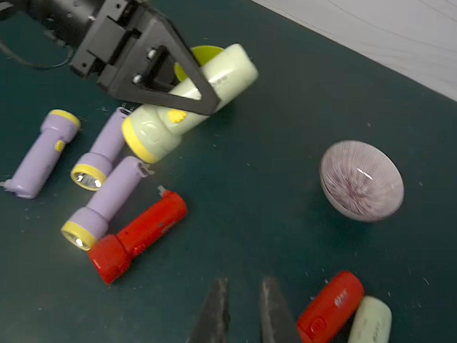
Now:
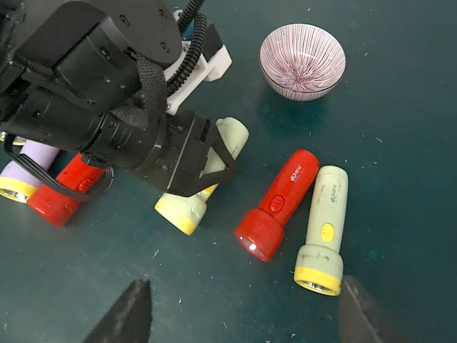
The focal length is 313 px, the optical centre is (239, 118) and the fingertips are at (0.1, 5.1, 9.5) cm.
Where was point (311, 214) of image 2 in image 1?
out of view
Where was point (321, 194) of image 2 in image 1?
[363, 329]
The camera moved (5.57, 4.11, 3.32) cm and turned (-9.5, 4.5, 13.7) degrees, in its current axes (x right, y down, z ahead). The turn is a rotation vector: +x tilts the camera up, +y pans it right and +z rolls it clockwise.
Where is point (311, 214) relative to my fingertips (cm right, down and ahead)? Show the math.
In image 1: out of view, so can't triangulate
Depth ≈ 33.8 cm
Right of the camera ≈ 7.7 cm
Down from the camera ≈ 9.7 cm
Offset = (right, down, depth) - fingertips = (7.7, 9.7, 33.8) - (0.1, 5.1, 9.5) = (7.6, 4.6, 24.3) cm
Would closing now pinch that exact spot? no
